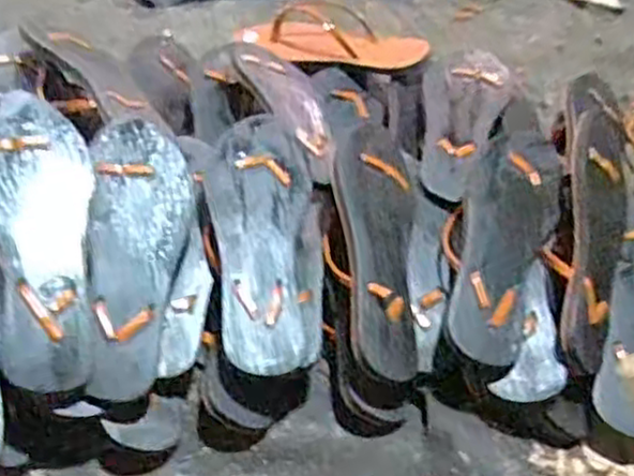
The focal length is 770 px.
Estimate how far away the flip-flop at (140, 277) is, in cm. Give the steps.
Endpoints: (143, 118), (129, 400)
Physical size: about 23.5 cm
Apparent size = sqrt((143 - 129)^2 + (400 - 118)^2) = 282 px
Distance = focal length * physical size / apparent size = 770 * 23.5 / 282 = 64.2 cm
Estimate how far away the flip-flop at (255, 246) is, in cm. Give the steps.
Endpoints: (248, 117), (281, 375)
Physical size: about 22.3 cm
Apparent size = sqrt((281 - 248)^2 + (375 - 117)^2) = 260 px
Distance = focal length * physical size / apparent size = 770 * 22.3 / 260 = 66.0 cm
